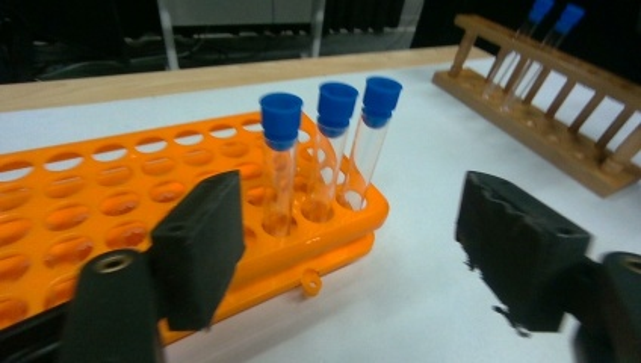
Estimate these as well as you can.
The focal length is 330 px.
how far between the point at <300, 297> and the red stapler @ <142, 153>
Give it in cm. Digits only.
not found
How far back from the lens is the point at <375, 268> in cm? Digits only.
21.3
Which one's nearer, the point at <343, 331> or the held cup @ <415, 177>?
not visible
Tell me the distance between the camera and the tubes @ <333, 114>. Give it in cm. Digits only.
13.4
From this vantage point, how far off is the point at <520, 288> in cm? Digits only.
7.2
